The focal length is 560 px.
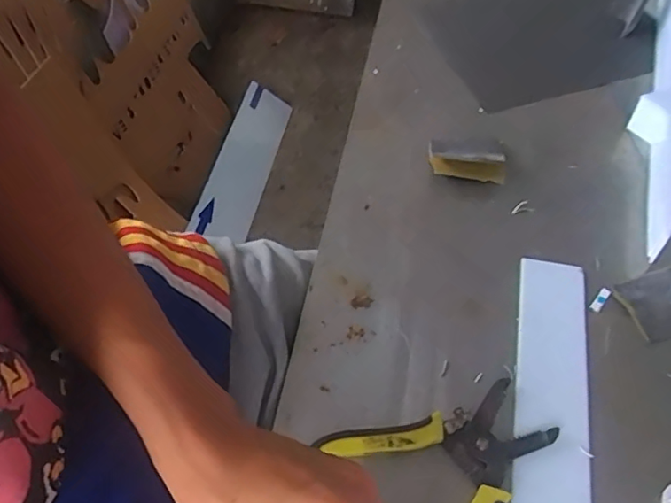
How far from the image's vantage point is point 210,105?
5.572ft

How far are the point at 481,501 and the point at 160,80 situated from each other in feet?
4.856

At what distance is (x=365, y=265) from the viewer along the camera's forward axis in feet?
1.612

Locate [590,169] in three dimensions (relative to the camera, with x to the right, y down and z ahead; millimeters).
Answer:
(251, -81, 553)

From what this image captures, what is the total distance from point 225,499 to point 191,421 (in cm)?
3.8

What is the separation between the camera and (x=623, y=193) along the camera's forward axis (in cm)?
52.3

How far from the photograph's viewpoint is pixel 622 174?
539 millimetres

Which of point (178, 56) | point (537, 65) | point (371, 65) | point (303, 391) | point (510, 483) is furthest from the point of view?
point (178, 56)

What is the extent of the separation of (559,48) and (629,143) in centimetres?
42.9

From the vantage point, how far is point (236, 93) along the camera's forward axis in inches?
79.03

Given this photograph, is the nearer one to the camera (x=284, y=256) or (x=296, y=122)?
(x=284, y=256)

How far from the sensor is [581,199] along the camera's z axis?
1.733 feet

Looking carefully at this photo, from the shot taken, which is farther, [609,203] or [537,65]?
[537,65]

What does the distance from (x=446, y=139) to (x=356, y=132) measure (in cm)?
9.1

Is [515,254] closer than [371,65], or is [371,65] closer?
[515,254]

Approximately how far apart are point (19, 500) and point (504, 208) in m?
0.427

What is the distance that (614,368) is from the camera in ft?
1.396

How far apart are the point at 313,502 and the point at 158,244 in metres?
0.258

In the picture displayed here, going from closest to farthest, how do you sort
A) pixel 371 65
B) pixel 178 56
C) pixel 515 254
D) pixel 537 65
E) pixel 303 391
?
pixel 303 391, pixel 515 254, pixel 371 65, pixel 537 65, pixel 178 56

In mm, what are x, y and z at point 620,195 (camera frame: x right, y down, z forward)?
(265, -52, 521)

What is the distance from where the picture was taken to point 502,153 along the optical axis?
1.750 ft

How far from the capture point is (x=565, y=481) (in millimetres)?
374

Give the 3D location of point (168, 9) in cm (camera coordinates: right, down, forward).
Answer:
(-48.2, -70.1, 161.9)
